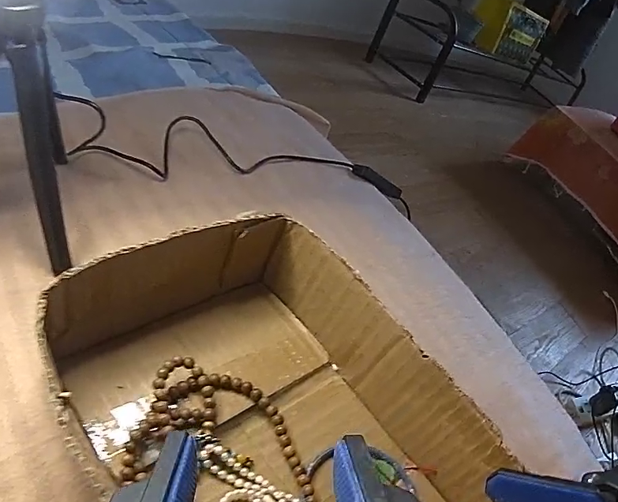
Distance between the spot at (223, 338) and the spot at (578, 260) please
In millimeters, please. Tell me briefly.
Taking depth into account, the spot at (223, 338) and the spot at (578, 260) are 1374 mm apart.

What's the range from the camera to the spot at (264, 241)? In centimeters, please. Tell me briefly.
The estimated depth of the spot at (264, 241) from the camera is 30.6 cm.

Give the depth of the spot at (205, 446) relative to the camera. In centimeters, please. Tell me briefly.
Relative to the camera, the spot at (205, 446) sits at a depth of 22.8 cm.

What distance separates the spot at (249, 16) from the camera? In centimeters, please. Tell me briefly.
From where the picture was taken, the spot at (249, 16) is about 170.6 cm away.

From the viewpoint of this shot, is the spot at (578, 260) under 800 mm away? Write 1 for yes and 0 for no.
0

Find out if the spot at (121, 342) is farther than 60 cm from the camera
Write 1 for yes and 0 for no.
0

